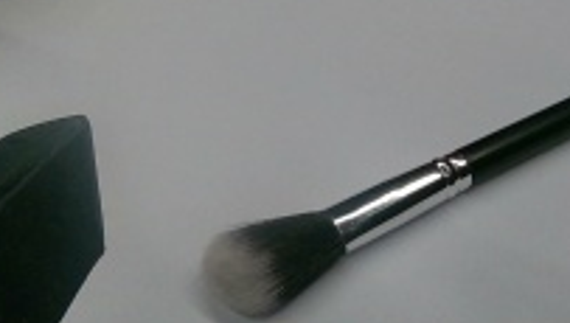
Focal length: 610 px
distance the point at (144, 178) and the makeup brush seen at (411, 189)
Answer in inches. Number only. 3.4
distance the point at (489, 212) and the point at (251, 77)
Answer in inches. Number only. 4.2
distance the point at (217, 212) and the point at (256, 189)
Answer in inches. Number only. 0.6
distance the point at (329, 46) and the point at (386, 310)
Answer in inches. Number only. 4.9
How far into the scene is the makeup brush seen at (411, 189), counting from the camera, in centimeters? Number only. 17.1
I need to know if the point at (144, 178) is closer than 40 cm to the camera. Yes
